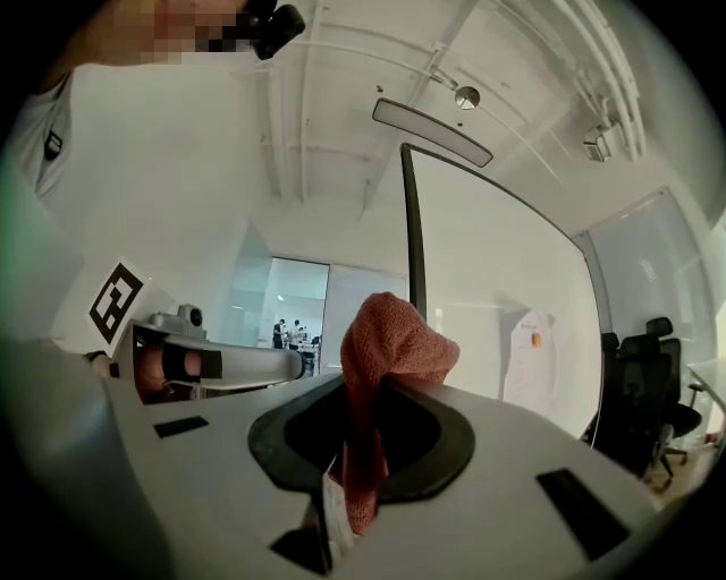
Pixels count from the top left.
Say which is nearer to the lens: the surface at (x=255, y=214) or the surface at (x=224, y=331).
the surface at (x=224, y=331)
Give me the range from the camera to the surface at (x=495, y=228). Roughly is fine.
0.3 metres
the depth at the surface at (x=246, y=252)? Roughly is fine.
1.7 metres
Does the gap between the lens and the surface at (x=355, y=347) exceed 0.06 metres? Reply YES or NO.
YES
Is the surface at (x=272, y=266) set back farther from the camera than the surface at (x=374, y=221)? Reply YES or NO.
NO
